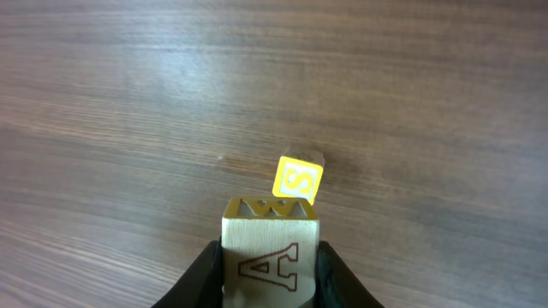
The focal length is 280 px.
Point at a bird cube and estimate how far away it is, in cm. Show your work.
Position in the image: (300, 171)
Edge pixels: (277, 169), (320, 179)
Span in the image = √((320 - 277)² + (179 - 169)²) = 44 px
True span ≈ 3.0 cm
Depth = focal length × true span / span in the image = 280 × 3.0 / 44 = 19.1 cm
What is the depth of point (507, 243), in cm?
22.4
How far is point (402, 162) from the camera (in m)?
0.230
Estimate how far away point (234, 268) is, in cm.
8.7
